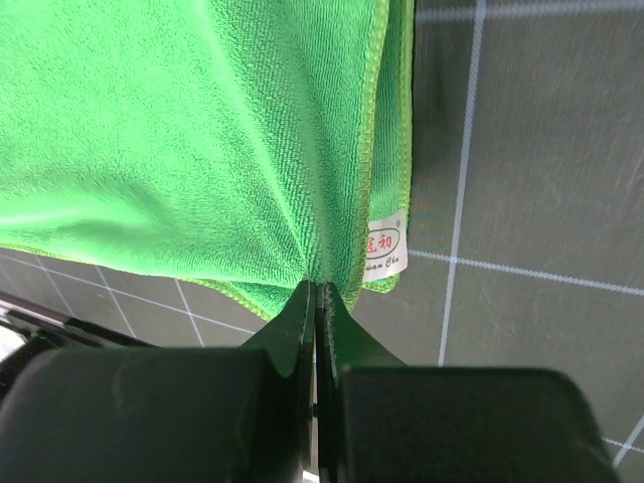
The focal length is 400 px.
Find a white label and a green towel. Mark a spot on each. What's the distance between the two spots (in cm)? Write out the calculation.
White label: at (387, 231), depth ≈ 18.8 cm
Green towel: at (213, 143), depth ≈ 19.2 cm
Gap in the image plane ≈ 9.5 cm
Depth gap = 19.2 - 18.8 = 0.4 cm
Distance = √(gap in the image plane² + depth gap²) = √(9.5² + 0.4²) = 9.5 cm
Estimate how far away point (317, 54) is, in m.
0.14
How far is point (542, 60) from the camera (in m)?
0.14
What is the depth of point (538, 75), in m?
0.14
